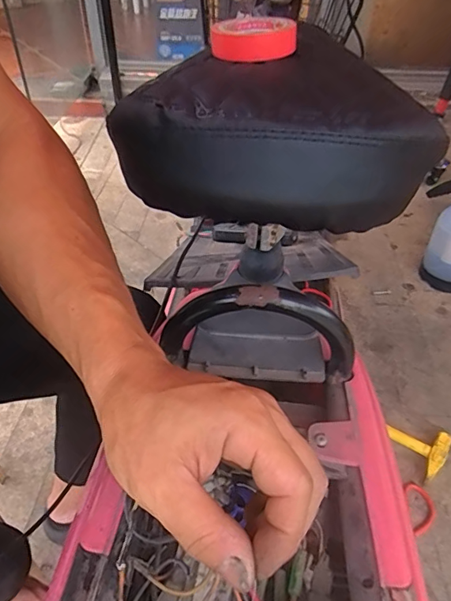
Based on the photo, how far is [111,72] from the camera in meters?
1.927

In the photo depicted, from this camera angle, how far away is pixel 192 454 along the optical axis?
0.686 ft

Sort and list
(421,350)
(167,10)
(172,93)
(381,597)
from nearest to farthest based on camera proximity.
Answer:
(381,597)
(172,93)
(421,350)
(167,10)

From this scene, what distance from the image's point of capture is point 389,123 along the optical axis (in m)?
0.252

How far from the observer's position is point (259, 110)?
0.247 metres

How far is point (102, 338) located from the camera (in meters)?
0.245

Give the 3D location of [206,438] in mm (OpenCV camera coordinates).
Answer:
(-8, 61, 207)

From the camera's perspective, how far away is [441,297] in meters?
1.265

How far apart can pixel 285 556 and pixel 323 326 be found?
0.170 m

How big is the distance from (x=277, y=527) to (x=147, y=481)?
2.33 inches

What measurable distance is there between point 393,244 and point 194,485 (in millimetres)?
1356

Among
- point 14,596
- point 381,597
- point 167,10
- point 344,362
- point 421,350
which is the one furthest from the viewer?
point 167,10

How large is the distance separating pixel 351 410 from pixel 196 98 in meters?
0.236

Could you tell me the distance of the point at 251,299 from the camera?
12.62 inches

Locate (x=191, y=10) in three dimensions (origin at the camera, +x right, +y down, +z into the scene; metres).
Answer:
(-0.134, -1.133, 1.825)

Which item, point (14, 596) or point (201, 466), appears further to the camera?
point (14, 596)

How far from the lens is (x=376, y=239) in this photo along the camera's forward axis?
4.771 feet

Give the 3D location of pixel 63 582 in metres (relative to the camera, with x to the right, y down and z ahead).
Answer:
(-0.086, 0.149, 0.248)

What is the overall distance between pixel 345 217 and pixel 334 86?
8.4 centimetres

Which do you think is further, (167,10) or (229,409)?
(167,10)

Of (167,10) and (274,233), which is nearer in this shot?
(274,233)

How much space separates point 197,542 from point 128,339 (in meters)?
0.105

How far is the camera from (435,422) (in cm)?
96.6
